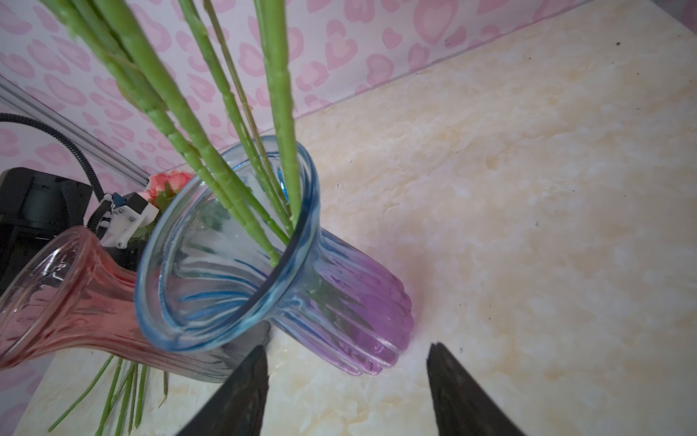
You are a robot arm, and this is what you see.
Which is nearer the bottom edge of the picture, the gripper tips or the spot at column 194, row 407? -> the spot at column 194, row 407
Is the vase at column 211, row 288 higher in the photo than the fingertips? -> yes
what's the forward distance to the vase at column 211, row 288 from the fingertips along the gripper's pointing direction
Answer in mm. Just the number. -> 42
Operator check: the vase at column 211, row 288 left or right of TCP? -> left
